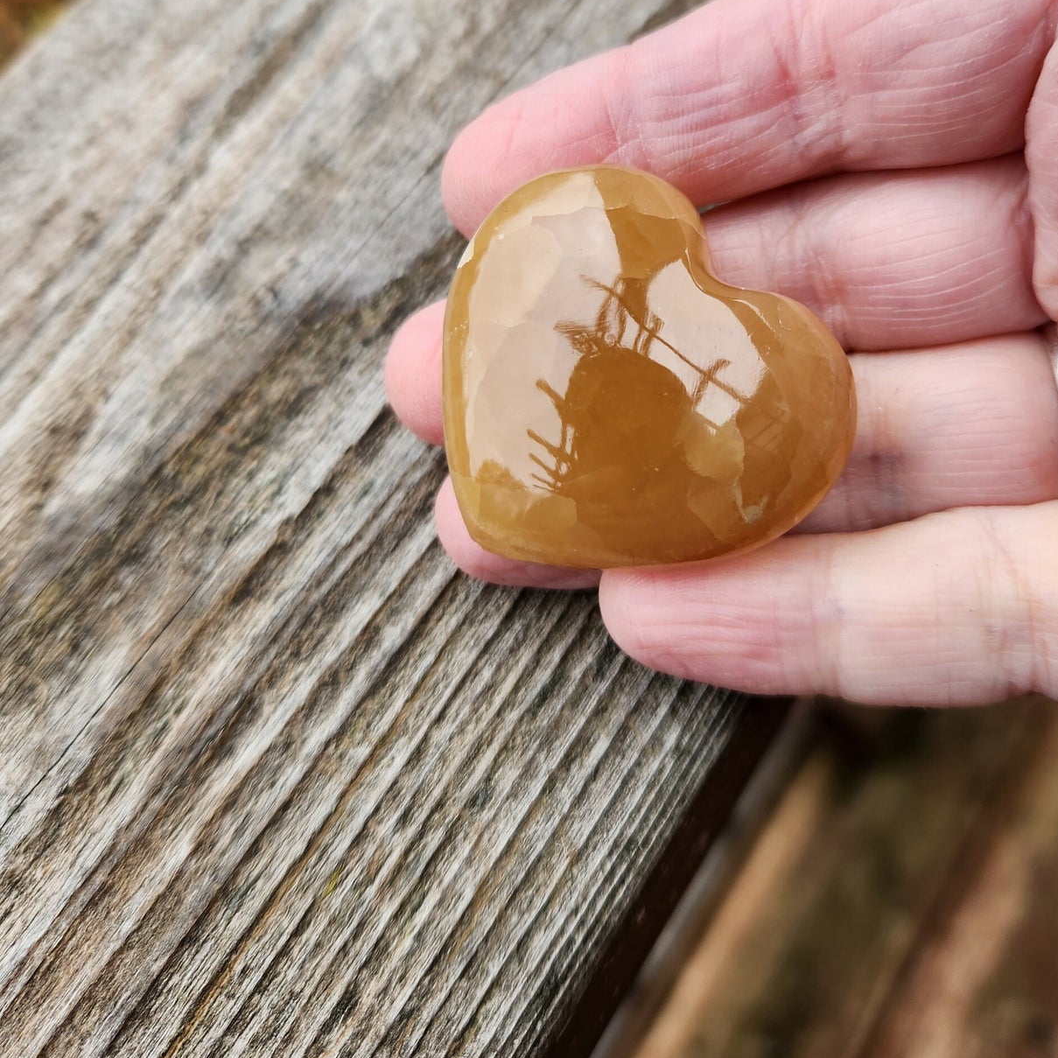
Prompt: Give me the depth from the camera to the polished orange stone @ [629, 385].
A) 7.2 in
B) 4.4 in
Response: A

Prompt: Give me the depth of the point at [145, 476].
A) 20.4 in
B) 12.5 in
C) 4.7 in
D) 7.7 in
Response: D

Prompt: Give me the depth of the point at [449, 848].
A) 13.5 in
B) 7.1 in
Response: B

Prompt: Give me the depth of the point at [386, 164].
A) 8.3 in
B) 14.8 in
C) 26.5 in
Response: A

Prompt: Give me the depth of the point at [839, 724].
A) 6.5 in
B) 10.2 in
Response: B

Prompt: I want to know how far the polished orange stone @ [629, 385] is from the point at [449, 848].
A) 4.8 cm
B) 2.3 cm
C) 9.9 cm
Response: A

